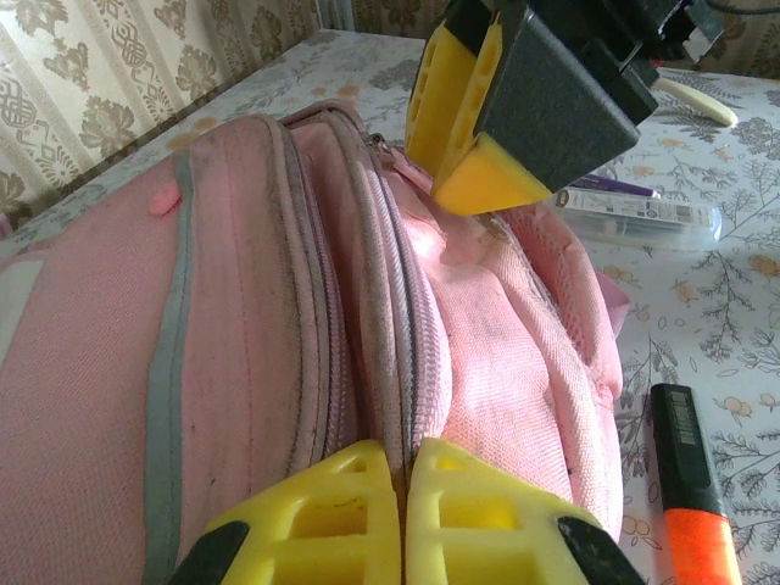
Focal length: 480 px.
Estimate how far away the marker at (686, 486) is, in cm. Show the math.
True size: about 2.6 cm
Endpoints: (660, 492), (715, 481)
Size in the image = sqrt((715 - 660)^2 + (492 - 481)^2) = 56 px
Depth = focal length * true size / size in the image = 480 * 2.6 / 56 = 22.3 cm
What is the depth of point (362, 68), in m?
0.624
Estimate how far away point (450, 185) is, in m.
0.163
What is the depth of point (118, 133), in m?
0.537
